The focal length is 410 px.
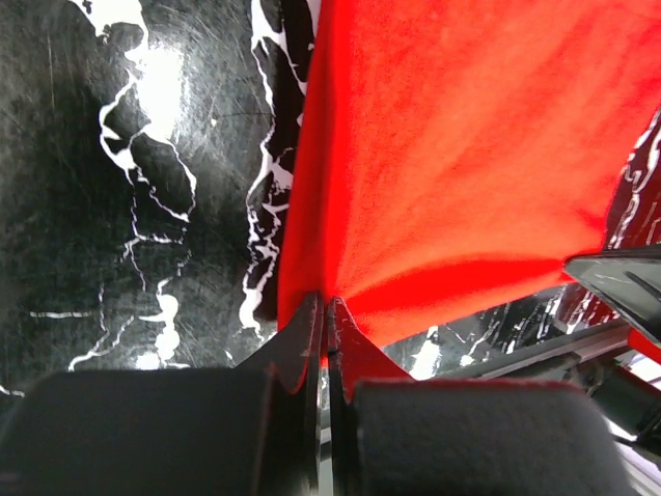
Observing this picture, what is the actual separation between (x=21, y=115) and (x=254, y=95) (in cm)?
6.3

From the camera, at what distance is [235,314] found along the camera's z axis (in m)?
0.163

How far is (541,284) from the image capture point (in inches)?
10.57

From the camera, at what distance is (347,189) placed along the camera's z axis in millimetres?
158

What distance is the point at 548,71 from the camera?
19.5 cm

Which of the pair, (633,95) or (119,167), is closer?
(119,167)

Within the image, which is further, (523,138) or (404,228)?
(523,138)

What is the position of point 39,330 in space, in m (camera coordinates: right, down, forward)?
(-0.091, 0.026, 0.125)

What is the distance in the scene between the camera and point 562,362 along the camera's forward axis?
16.45 inches

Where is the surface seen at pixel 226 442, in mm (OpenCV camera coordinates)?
(-8, 15, 31)

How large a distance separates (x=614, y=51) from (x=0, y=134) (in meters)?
0.271

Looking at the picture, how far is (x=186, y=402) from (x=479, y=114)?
185 mm

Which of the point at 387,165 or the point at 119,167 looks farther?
the point at 387,165

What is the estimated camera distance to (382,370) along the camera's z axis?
0.264 ft

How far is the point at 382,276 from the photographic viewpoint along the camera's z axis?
0.188m

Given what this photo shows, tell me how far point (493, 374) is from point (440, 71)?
0.265 metres

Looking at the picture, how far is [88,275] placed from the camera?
12.6 cm
